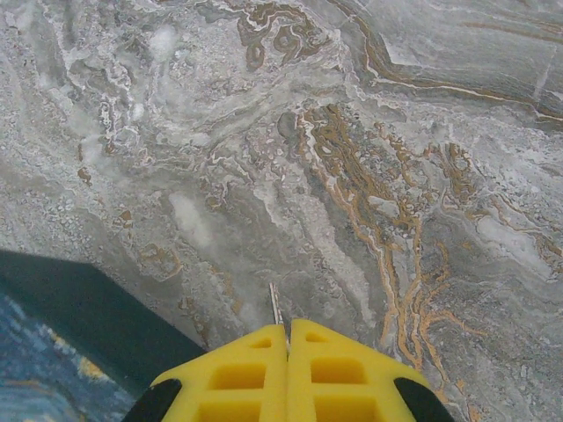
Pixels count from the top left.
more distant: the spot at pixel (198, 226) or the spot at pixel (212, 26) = The spot at pixel (212, 26)
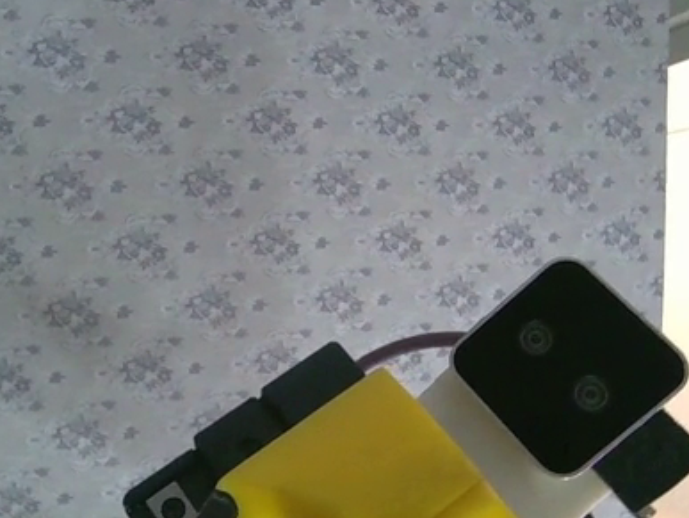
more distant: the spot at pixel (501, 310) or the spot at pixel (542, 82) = The spot at pixel (542, 82)
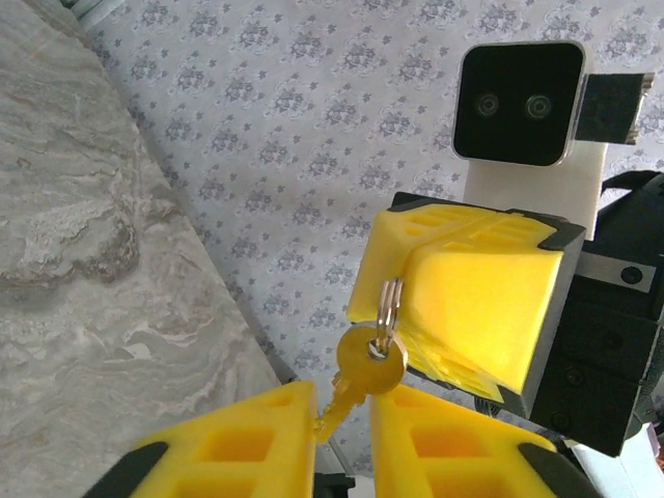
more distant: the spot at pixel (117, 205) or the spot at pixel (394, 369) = The spot at pixel (117, 205)
